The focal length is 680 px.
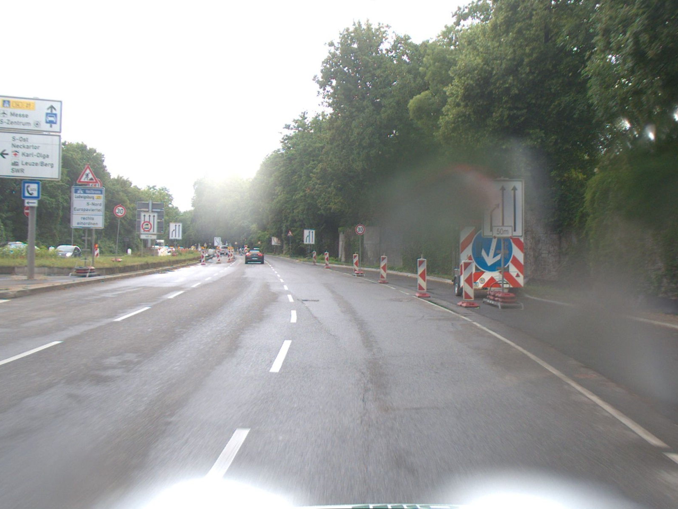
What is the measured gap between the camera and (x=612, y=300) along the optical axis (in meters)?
21.1

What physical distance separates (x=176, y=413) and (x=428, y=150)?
166ft

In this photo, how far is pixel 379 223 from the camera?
218ft

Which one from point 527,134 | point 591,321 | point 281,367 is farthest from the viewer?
point 527,134

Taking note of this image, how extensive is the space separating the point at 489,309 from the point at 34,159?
635 inches

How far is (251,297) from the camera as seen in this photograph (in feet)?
70.5

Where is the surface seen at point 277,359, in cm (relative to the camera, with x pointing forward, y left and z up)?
(939, 84, -136)

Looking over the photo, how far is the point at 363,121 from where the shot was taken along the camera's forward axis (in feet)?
186

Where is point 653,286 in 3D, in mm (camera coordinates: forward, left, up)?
(20421, -9558, -913)

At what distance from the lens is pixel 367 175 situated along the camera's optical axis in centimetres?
6168

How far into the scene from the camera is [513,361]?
9437mm

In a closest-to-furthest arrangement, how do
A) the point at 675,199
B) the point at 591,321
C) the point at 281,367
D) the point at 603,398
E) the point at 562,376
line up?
1. the point at 603,398
2. the point at 562,376
3. the point at 281,367
4. the point at 591,321
5. the point at 675,199

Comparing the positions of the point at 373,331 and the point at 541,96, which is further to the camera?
the point at 541,96

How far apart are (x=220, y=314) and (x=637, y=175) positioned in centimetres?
1328

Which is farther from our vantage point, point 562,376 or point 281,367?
point 281,367

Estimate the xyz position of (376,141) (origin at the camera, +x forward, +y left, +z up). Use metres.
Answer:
(54.74, -3.04, 8.64)

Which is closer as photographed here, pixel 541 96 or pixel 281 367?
pixel 281 367

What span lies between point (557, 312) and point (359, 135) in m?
40.0

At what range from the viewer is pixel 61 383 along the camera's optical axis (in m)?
7.63

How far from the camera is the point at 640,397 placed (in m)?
7.02

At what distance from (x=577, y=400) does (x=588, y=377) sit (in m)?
1.39

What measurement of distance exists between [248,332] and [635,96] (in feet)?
38.3

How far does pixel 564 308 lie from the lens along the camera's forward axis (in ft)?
60.5
